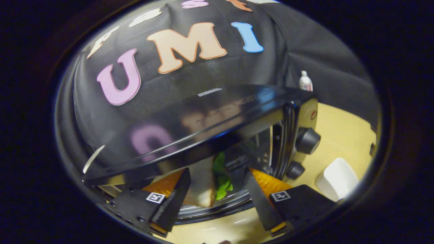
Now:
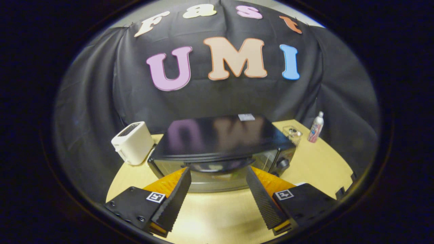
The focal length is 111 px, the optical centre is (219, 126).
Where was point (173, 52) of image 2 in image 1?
[118, 60]
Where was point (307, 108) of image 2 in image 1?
[284, 79]
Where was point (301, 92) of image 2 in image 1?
[271, 62]
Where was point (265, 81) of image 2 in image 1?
[226, 59]
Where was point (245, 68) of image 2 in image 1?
[199, 51]
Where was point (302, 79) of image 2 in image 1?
[267, 50]
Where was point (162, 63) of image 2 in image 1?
[111, 75]
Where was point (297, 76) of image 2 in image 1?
[261, 48]
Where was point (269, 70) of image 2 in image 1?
[227, 48]
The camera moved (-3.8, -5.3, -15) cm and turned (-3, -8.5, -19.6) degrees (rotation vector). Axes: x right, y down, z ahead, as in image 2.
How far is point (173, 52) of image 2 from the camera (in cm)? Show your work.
In image 1: (118, 60)
Lens distortion: too large to triangulate
Depth ~ 45.2 cm
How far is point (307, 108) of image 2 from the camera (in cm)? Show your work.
In image 1: (284, 79)
Lens distortion: too large to triangulate
Depth ~ 70.1 cm
